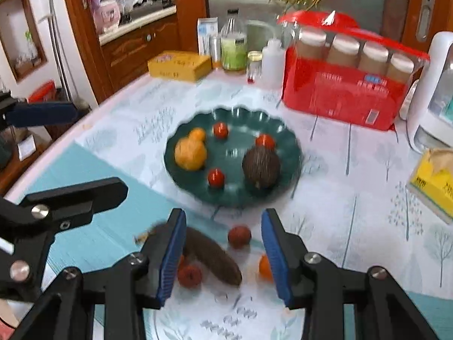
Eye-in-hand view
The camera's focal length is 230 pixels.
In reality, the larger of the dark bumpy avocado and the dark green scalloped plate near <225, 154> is the dark green scalloped plate.
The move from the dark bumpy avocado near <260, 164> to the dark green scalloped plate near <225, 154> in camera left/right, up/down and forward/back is 0.051 metres to the left, 0.015 metres up and 0.082 metres forward.
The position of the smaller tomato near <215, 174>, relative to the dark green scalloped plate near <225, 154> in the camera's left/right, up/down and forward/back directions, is 0.017 metres to the left, 0.031 metres down and 0.058 metres back.
